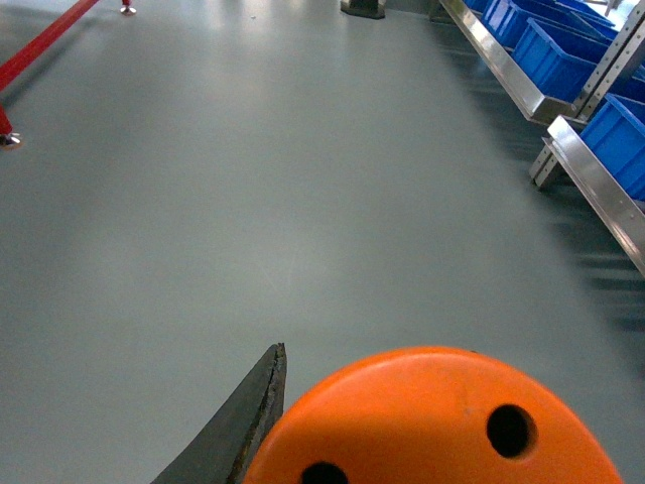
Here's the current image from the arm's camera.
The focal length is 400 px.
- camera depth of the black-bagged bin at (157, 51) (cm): not in the image
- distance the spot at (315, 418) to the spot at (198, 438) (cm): 2.3
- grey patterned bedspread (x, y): grey patterned bedspread not visible
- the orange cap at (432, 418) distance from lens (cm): 6.2
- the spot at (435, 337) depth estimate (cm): 119.5
